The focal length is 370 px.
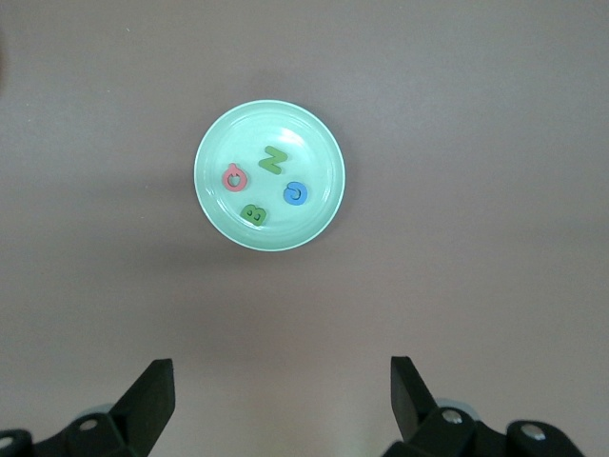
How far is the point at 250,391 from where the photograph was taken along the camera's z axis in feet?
1.937

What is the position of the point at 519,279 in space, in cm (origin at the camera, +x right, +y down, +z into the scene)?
(31.5, 7.3, 54.2)

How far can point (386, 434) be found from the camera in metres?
0.610

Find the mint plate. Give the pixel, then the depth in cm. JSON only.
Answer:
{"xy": [268, 175], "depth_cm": 50.5}

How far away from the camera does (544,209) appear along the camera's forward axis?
51.6 cm

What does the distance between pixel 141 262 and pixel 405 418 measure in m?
0.498

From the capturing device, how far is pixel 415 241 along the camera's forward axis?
0.529m

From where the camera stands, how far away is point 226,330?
0.565 m

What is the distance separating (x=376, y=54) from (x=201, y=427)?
62.9 centimetres

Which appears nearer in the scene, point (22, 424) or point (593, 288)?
point (593, 288)

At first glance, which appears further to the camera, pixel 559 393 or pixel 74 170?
pixel 559 393

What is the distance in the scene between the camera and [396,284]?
1.789 feet

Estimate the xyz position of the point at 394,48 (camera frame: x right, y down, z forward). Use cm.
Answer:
(11.2, -23.2, 46.8)

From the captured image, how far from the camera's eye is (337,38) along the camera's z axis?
465 millimetres

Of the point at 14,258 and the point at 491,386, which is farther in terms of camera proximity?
the point at 491,386

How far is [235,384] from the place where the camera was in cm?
58.7

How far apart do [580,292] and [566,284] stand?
0.027 metres

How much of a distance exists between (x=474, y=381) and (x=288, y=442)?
321mm
